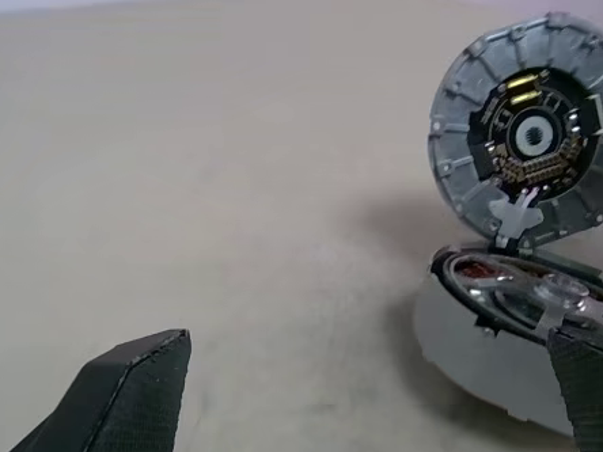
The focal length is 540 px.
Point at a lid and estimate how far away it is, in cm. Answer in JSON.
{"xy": [537, 143], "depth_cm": 19.6}
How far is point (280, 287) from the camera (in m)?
0.236
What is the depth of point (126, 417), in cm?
7.2
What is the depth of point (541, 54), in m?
0.183
